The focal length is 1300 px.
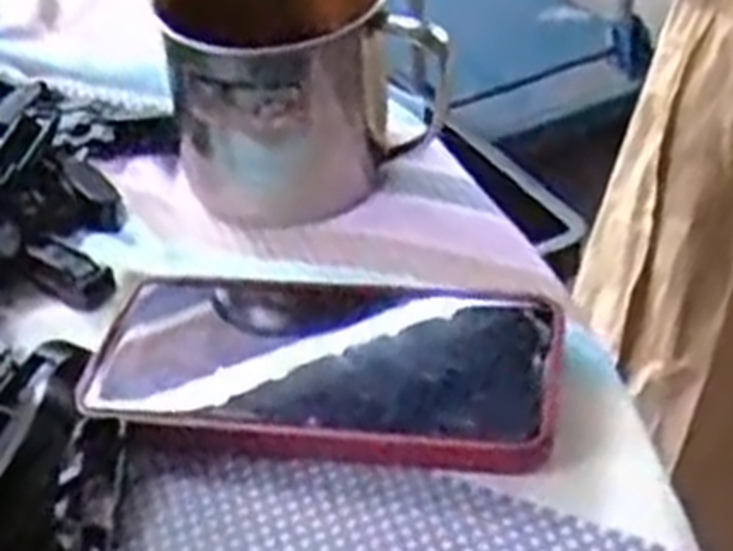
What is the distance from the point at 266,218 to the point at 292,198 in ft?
0.048

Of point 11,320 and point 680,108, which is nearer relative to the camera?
point 11,320

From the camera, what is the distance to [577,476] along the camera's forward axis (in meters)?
0.413

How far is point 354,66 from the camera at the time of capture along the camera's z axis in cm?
51.2

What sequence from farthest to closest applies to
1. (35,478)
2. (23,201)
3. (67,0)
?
(67,0) → (23,201) → (35,478)

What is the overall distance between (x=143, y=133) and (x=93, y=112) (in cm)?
2.9

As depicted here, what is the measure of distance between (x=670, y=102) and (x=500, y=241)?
615 millimetres

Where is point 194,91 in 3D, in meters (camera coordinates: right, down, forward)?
(-0.067, -0.072, 0.501)

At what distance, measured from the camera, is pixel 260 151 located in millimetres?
513

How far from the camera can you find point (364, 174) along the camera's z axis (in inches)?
21.20

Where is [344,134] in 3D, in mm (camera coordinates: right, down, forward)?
(-9, -57, 525)

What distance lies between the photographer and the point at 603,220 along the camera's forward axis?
1194 millimetres

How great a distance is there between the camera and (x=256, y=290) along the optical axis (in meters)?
0.472

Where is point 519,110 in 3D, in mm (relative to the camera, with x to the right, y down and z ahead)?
(239, -259, 2039)

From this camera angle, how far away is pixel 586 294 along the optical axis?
1228 mm

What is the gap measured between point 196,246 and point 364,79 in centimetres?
9.6

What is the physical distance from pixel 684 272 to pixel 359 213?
0.665 meters

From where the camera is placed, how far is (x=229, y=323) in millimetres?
462

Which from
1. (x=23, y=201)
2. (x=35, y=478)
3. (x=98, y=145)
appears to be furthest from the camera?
(x=98, y=145)

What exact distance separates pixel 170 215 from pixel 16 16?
0.216 metres

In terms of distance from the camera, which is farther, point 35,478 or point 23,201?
point 23,201

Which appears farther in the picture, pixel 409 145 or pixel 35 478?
pixel 409 145

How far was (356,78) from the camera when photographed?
20.27 inches
